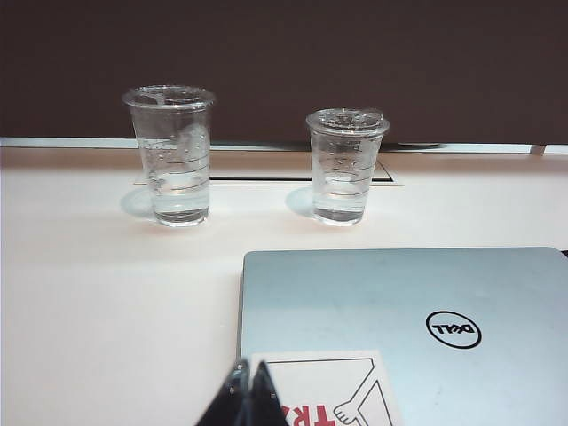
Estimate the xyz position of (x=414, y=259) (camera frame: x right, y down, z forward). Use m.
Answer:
(0.121, 0.045, 0.399)

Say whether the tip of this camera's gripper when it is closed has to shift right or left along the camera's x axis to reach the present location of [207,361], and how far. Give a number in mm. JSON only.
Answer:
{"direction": "left", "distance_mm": 54}

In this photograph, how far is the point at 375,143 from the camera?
456mm

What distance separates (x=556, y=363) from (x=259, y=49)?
1.828ft

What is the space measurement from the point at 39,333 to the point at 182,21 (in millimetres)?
479

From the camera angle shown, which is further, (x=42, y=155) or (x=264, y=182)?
(x=42, y=155)

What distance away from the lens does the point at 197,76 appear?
2.132ft

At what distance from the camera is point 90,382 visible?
0.28 meters

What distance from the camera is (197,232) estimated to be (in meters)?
0.47

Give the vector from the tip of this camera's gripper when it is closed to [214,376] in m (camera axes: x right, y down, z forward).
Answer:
(-0.046, 0.079, 0.197)

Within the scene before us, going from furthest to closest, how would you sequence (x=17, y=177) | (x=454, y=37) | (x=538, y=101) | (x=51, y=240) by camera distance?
(x=538, y=101) → (x=454, y=37) → (x=17, y=177) → (x=51, y=240)

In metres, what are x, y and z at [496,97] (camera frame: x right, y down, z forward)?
(0.353, -0.202, 0.698)

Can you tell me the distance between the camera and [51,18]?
0.59 m

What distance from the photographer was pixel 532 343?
0.30 m

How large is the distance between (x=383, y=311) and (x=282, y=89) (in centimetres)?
45.4

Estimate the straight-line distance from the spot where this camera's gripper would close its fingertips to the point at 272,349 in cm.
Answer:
20.4

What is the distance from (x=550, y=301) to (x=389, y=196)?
26.2cm

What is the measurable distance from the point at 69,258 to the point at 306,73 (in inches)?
17.50

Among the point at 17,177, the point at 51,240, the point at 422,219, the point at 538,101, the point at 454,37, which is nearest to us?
the point at 51,240

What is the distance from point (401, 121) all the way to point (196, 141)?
1.346 feet

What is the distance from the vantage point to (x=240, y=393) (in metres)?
0.09

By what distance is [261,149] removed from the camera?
0.75 m

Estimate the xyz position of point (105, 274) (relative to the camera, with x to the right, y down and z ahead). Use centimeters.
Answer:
(-18.2, 5.9, 39.5)

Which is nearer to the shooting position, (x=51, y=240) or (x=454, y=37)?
(x=51, y=240)

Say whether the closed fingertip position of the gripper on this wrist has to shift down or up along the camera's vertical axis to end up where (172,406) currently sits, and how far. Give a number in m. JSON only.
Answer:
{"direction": "down", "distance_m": 0.090}

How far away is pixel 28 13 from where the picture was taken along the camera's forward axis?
587 millimetres

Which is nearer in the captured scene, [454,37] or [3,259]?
[3,259]
